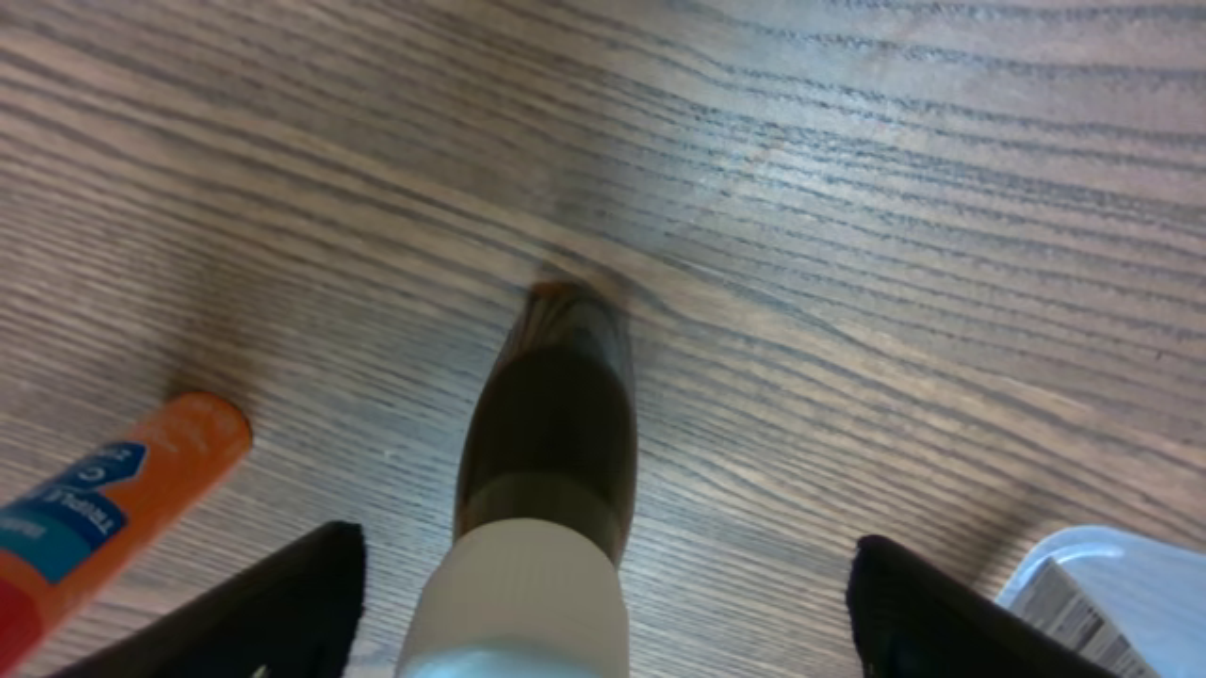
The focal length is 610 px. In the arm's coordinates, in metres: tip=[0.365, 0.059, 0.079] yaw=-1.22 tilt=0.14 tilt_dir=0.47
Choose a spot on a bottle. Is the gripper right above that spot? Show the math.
Bottle: pixel (521, 614)
Spot straight below the gripper: (599, 557)
Error right in the image ≈ -0.009 m
Error up in the image ≈ 0.011 m (measured parallel to the ground, though from here the point appears below the landing spot)
Image right, in the arm's axes = (cos(yaw), sin(yaw)) = (cos(-1.22), sin(-1.22)) = (0.344, -0.939)
Image up, in the arm's axes = (-sin(yaw), cos(yaw)) = (0.939, 0.344)
Move = error right × image right + error up × image up = -0.009 × (0.344, -0.939) + 0.011 × (0.939, 0.344) = (0.007, 0.012) m
New position = tip + move = (0.365, 0.059) + (0.007, 0.012) = (0.372, 0.071) m
Length of the move = √(0.007² + 0.012²) = 0.014 m
Lined up (within 0.02 m)? 0.014 < 0.02, so yes
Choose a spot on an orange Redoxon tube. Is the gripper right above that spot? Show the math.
Orange Redoxon tube: pixel (81, 524)
Spot straight below the gripper: (599, 557)
Error right in the image ≈ -0.114 m
Error up in the image ≈ -0.019 m (measured parallel to the ground, though from here the point appears above the landing spot)
Image right, in the arm's axes = (cos(yaw), sin(yaw)) = (cos(-1.22), sin(-1.22)) = (0.344, -0.939)
Image up, in the arm's axes = (-sin(yaw), cos(yaw)) = (0.939, 0.344)
Move = error right × image right + error up × image up = -0.114 × (0.344, -0.939) + (-0.019) × (0.939, 0.344) = (-0.057, 0.101) m
New position = tip + move = (0.365, 0.059) + (-0.057, 0.101) = (0.308, 0.160) m
Length of the move = √((-0.057)² + 0.101²) = 0.116 m
Lined up (within 0.02 m)? 0.116 ≥ 0.02, so no
